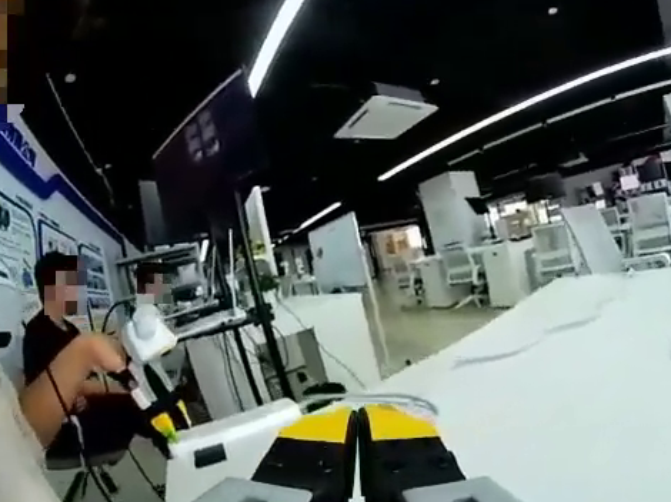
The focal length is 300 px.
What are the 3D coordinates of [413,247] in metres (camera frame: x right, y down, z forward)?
(1.260, -0.065, 4.782)

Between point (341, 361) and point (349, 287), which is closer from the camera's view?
point (341, 361)

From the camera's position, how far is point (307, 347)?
1918 millimetres

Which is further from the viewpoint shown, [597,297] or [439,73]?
[439,73]

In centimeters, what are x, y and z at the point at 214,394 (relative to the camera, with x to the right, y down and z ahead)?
(-72.1, 82.1, 151.4)

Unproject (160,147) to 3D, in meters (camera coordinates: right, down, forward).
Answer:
(-0.712, -0.427, 1.021)

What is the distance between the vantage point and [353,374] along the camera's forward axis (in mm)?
1920

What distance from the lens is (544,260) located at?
2.858 metres

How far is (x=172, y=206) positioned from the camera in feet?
3.473

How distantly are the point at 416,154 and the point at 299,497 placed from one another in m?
4.869

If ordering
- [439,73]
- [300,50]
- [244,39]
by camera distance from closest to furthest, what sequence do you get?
1. [244,39]
2. [300,50]
3. [439,73]

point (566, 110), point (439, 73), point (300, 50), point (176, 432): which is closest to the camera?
point (176, 432)

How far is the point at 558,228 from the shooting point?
273.6 centimetres

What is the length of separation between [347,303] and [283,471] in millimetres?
1950

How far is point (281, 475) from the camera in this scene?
0.058 m

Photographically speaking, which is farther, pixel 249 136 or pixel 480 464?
pixel 249 136

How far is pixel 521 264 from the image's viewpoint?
312.7 cm

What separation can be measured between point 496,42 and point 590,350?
10.179ft

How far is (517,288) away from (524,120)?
9.844 feet

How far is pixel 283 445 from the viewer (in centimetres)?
7.3

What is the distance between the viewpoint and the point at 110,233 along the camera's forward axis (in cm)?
391.6

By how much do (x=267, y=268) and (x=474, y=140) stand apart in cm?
394.0

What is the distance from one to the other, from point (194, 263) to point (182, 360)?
113.79 inches
